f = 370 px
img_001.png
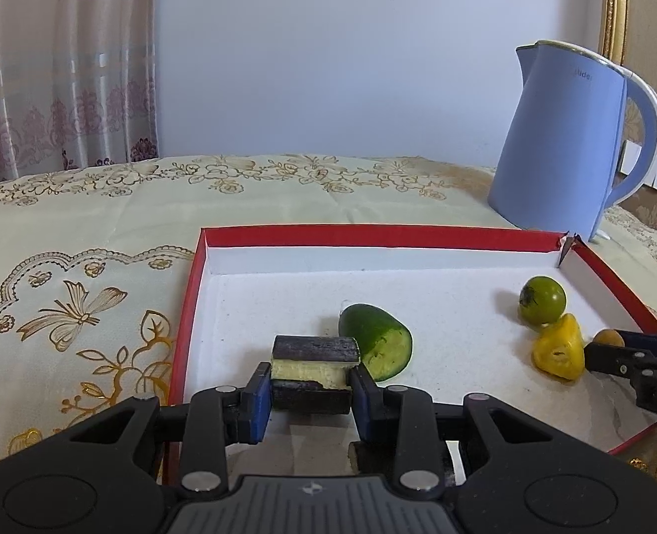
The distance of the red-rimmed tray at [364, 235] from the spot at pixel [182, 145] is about 104 centimeters.
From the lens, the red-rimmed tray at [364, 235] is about 26 centimeters away.
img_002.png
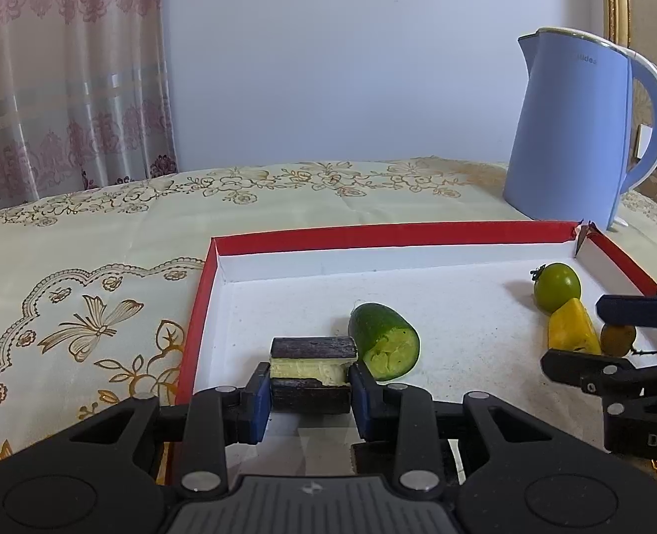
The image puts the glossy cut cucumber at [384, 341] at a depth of 17 centimeters.
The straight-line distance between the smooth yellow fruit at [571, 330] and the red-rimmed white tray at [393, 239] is 14 centimeters.
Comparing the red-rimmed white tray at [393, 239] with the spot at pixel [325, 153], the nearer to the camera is the red-rimmed white tray at [393, 239].
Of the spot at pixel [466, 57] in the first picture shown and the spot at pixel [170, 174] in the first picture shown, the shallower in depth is the spot at pixel [170, 174] in the first picture shown.
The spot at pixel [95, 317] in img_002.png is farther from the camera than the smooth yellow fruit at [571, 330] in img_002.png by 4 centimeters.
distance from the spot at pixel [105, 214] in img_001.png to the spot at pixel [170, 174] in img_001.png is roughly 11 centimeters
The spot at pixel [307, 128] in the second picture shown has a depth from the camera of 103 centimeters.
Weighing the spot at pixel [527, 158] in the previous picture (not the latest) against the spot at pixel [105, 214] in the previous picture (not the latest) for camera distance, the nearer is the spot at pixel [105, 214] in the previous picture (not the latest).
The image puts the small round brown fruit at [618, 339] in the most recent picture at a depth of 18 centimeters.
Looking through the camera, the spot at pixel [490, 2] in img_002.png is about 71 centimeters away.
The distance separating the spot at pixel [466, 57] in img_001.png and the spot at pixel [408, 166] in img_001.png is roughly 56 centimeters.
